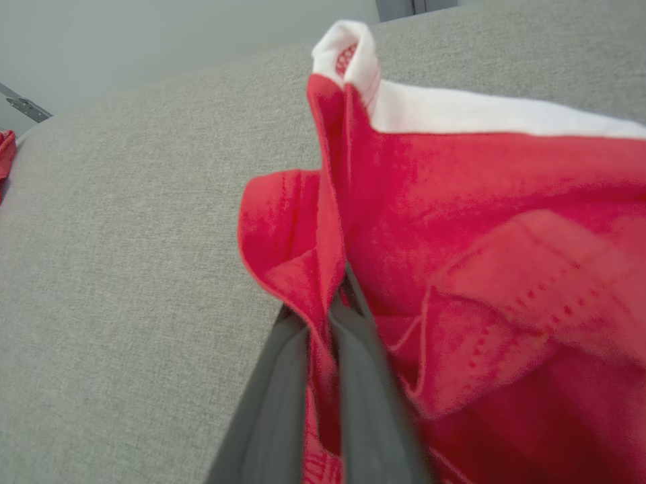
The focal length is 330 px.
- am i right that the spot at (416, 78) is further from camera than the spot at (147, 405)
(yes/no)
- yes
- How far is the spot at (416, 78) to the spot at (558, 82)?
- 3.0 inches
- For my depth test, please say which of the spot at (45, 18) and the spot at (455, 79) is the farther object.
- the spot at (45, 18)
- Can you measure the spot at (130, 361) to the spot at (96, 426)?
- 1.6 inches
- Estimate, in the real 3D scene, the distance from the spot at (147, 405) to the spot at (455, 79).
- 10.1 inches
